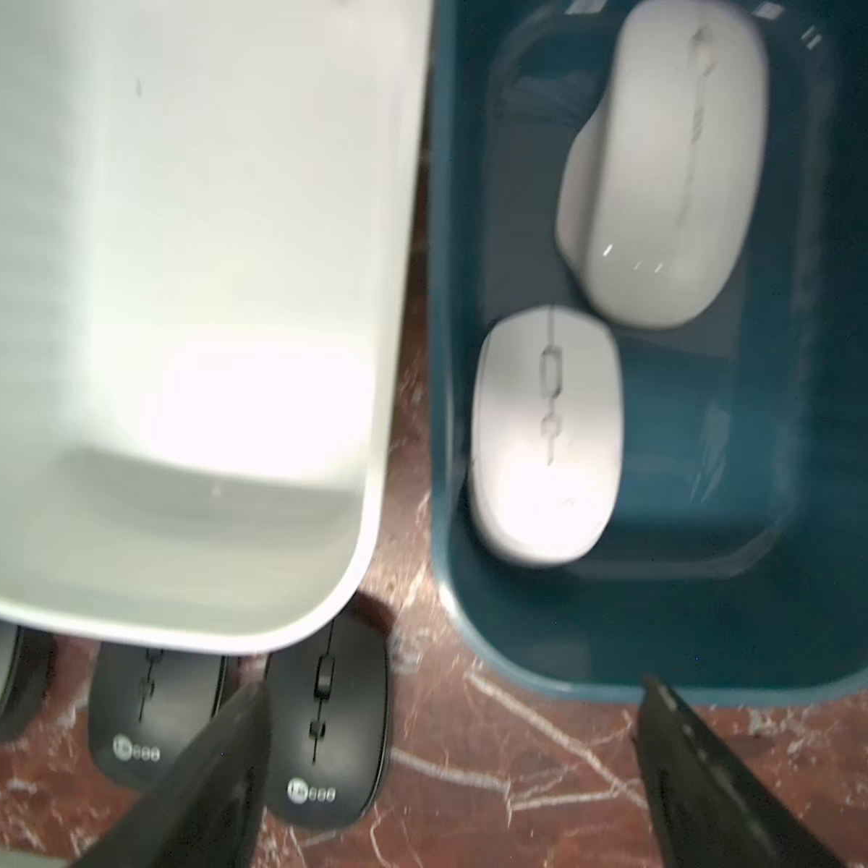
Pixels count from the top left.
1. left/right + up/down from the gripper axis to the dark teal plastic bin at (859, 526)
Right by 14.8 cm; down by 2.2 cm.
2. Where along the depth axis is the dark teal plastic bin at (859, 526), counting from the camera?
17.9 cm.
